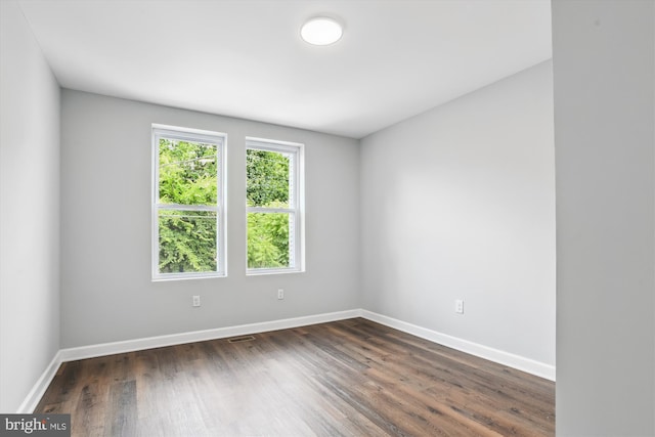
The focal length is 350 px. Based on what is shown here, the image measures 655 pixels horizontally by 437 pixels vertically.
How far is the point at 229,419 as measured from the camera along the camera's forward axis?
7.16ft

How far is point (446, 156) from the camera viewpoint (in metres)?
3.68

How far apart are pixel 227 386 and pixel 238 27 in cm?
255

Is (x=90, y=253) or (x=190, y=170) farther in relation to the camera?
(x=190, y=170)

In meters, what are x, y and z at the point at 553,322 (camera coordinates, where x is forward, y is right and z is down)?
(2.75, 1.75, 0.81)

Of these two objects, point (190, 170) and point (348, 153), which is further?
point (348, 153)

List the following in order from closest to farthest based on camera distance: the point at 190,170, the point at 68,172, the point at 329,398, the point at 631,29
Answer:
the point at 631,29
the point at 329,398
the point at 68,172
the point at 190,170

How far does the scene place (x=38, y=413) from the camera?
222cm

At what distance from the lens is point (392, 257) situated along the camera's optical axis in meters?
4.38

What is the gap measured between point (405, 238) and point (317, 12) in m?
2.68

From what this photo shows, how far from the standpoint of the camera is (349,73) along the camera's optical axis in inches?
119

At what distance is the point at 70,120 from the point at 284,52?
2188 mm

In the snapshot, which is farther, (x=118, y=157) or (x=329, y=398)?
(x=118, y=157)

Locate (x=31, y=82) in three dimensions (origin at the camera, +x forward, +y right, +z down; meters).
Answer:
(2.36, -1.98, -0.91)

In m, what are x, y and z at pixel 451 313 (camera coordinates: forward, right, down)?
(3.57, 1.25, 0.96)

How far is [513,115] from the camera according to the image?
305 cm

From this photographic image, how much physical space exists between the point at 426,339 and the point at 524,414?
1608 millimetres

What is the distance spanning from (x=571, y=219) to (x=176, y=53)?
285cm

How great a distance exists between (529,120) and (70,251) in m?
4.21

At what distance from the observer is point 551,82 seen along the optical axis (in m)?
2.76

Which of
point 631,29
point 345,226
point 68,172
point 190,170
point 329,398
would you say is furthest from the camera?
point 345,226

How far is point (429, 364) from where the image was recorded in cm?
307

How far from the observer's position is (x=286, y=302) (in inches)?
173
